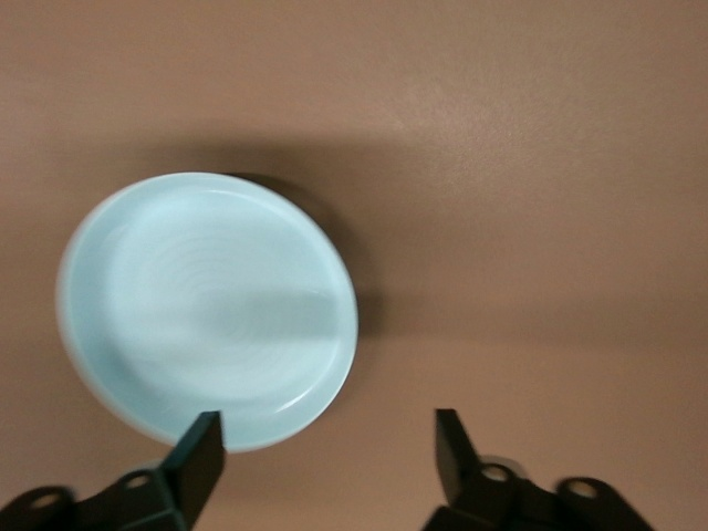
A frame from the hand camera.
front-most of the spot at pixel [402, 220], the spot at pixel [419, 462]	The spot at pixel [402, 220].
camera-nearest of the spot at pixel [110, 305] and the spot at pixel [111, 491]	The spot at pixel [111, 491].
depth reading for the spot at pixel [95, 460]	306 mm.
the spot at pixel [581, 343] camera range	266 mm.
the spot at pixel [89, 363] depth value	273 mm.
